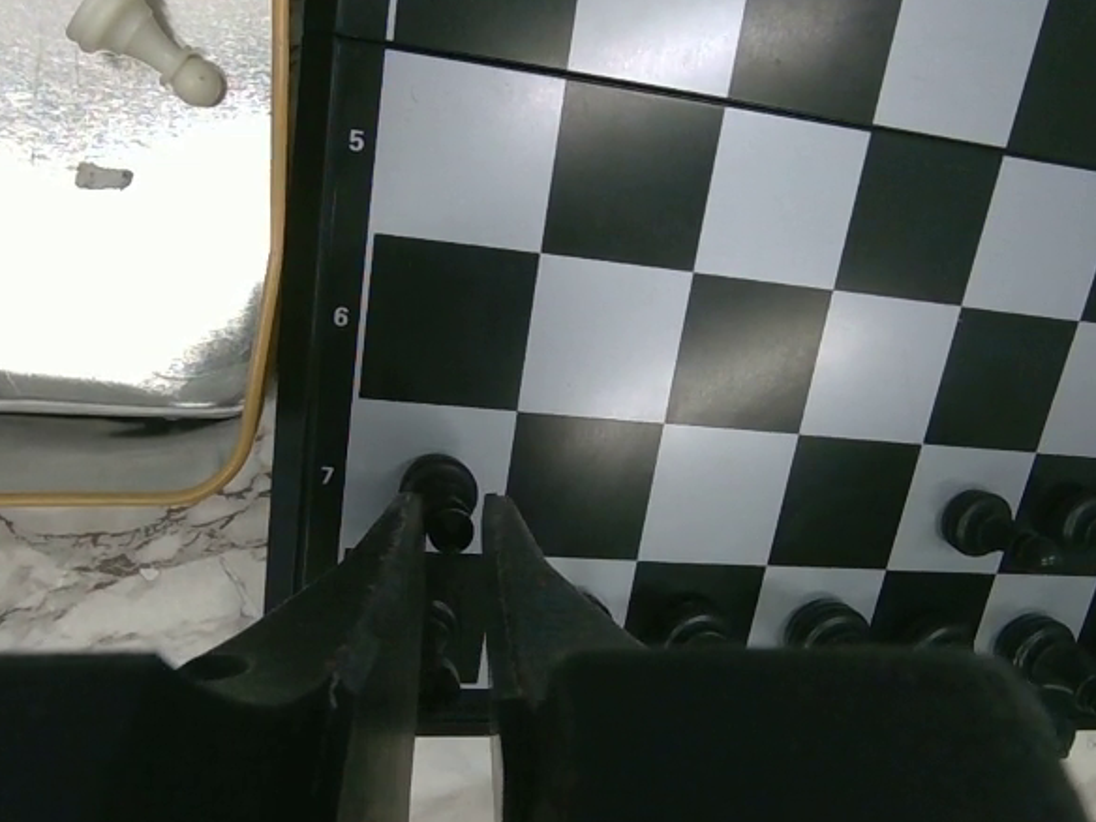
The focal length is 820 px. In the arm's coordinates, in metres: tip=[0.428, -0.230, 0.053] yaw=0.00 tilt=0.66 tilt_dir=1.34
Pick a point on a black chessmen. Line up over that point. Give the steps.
Black chessmen: at (1035, 642)
Going straight down, the gripper lands at: (446, 493)
Offset right in the picture: about 0.146 m
Offset up in the picture: about -0.048 m
Picture right, in the arm's axes = (cos(yaw), sin(yaw)) = (cos(0.00), sin(0.00)) = (1.000, 0.000)
Picture up, in the arm's axes = (-sin(yaw), cos(yaw)) = (0.000, 1.000)
Move = offset right * picture right + offset up * picture up = 0.146 * (1.000, 0.000) + (-0.048) * (0.000, 1.000) = (0.146, -0.048) m
Goal = tip + move = (0.428, -0.230) + (0.146, -0.048) = (0.574, -0.278) m
Length of the move = sqrt(0.146^2 + (-0.048)^2) = 0.154 m
Lined up already (within 0.02 m)? 0.154 >= 0.02, so no
